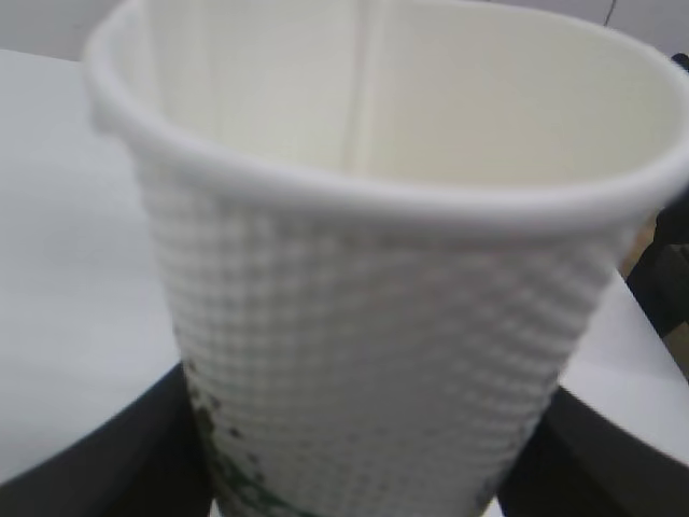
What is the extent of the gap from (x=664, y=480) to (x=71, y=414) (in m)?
0.195

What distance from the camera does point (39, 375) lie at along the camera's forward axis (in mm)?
208

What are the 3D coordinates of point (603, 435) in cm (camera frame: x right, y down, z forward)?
(3.4, 2.5, 7.0)

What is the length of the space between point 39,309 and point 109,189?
0.361ft

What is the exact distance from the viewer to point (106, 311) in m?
0.243

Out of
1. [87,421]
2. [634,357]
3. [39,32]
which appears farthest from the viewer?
[39,32]

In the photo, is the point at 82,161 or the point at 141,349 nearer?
the point at 141,349

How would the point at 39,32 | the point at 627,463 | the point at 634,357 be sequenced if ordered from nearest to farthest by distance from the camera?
the point at 627,463, the point at 634,357, the point at 39,32

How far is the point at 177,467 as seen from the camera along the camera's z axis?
0.075 meters

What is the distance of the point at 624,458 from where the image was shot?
66mm

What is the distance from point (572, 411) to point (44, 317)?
0.227 metres

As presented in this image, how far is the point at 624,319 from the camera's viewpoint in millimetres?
299

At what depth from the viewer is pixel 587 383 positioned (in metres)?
0.252

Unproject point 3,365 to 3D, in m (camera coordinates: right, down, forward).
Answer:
(-0.133, 0.049, 0.209)

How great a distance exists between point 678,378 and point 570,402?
23.6 centimetres

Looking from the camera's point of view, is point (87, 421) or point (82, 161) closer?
point (87, 421)

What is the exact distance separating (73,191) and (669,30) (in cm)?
58.4

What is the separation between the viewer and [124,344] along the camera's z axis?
0.750 feet

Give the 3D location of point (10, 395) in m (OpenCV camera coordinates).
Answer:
(-0.124, 0.057, 0.198)

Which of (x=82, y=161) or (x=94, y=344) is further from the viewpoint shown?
(x=82, y=161)

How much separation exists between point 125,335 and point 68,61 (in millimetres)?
355

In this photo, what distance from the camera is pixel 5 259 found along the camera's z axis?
10.26 inches

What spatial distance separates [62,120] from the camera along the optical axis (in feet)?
1.282
